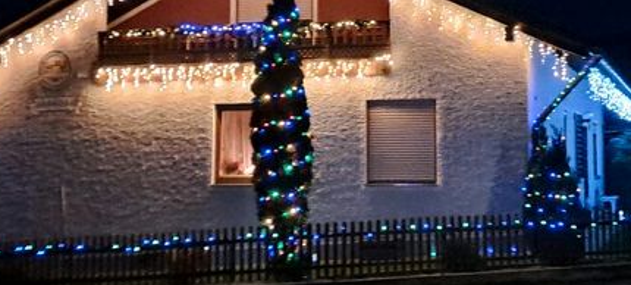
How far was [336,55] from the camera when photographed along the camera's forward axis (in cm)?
1938

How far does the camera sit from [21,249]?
17.3 meters

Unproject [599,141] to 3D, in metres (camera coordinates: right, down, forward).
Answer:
(6.97, 0.00, 26.66)

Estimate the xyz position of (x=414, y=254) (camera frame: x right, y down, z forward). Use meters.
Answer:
(1.46, 1.65, 16.30)

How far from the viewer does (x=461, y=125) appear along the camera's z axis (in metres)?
19.1

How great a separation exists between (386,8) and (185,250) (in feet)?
20.5

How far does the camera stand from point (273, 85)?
1736cm

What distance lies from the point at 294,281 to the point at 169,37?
6.24 meters

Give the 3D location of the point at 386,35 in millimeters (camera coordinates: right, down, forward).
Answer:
(1245, -1865, 19272)

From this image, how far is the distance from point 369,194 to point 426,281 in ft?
14.2

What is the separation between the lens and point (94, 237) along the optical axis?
63.3 feet

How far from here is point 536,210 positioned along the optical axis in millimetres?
18009

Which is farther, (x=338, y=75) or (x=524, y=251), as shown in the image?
(x=338, y=75)

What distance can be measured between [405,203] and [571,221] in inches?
157

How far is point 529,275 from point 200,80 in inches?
310

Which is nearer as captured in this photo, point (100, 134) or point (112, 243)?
point (112, 243)

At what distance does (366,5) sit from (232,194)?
423 cm

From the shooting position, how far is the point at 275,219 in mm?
16840

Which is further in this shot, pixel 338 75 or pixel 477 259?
pixel 338 75

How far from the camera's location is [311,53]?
1950cm

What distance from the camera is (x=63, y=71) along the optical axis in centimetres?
2129
